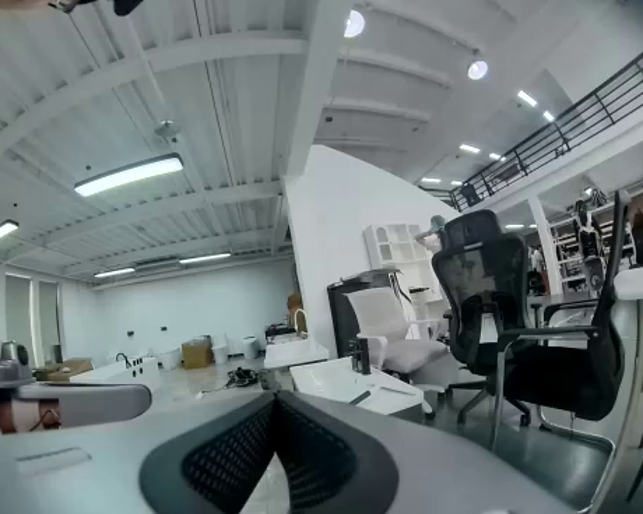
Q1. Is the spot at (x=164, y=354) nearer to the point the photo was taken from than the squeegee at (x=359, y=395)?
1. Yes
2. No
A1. 2.

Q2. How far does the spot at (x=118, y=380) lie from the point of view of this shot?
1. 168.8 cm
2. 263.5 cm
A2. 1.

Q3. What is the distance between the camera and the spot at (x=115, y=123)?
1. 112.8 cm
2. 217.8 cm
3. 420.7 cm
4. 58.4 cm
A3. 1.

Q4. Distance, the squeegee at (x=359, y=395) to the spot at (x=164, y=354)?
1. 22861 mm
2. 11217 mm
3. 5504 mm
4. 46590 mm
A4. 3.

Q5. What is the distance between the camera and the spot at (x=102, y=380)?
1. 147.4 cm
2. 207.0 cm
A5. 1.

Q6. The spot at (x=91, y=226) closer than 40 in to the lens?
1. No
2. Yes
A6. 1.

